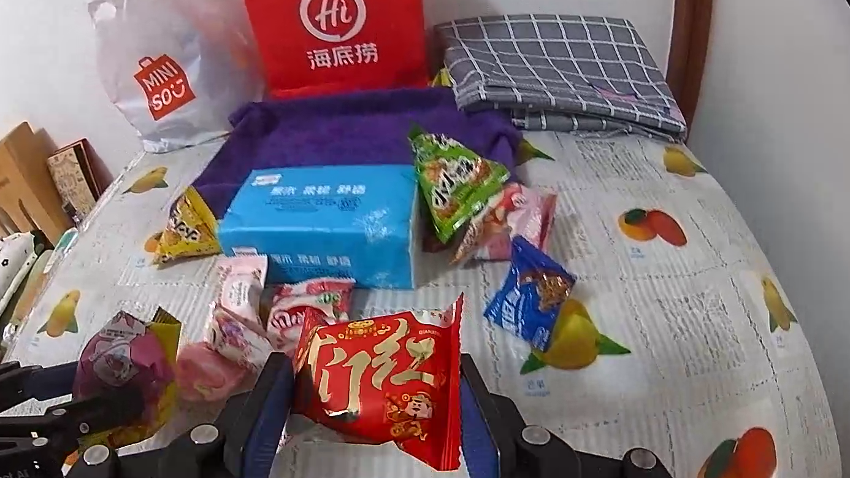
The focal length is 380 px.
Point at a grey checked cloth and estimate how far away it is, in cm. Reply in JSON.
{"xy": [558, 71], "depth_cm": 41.6}
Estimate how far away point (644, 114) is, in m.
0.36
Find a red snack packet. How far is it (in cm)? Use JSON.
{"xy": [381, 378], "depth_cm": 10.6}
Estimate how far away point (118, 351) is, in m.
0.15
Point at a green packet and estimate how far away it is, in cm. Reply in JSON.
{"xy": [455, 179], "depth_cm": 26.4}
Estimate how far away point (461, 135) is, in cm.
40.9
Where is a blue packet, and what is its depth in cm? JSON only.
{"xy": [527, 304], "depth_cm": 23.2}
